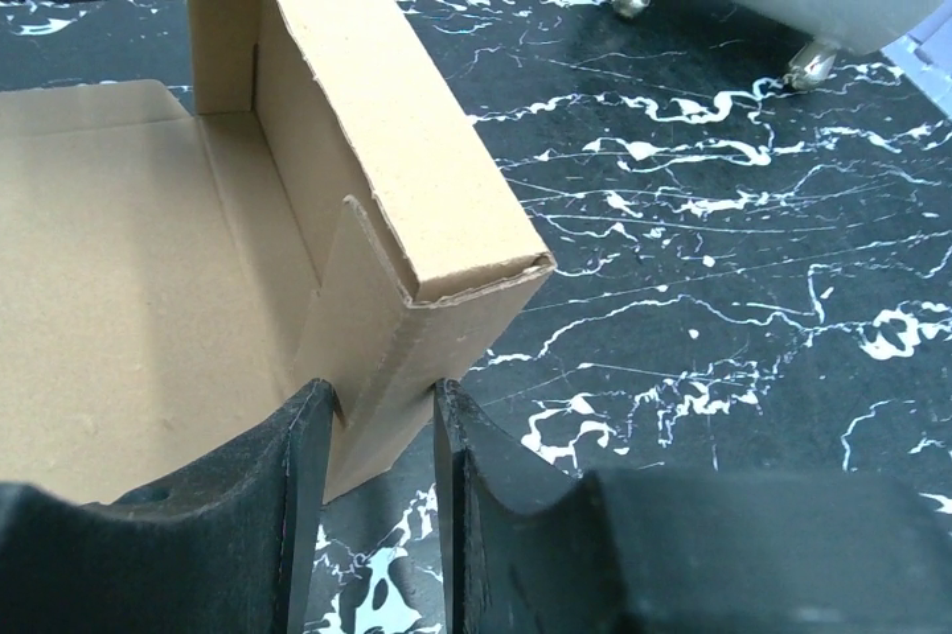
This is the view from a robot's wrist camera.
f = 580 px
Question: Straight-line distance, gripper fingertips to the cardboard @ column 134, row 260, in centimetres? Spell it out.
Answer: Fifteen centimetres

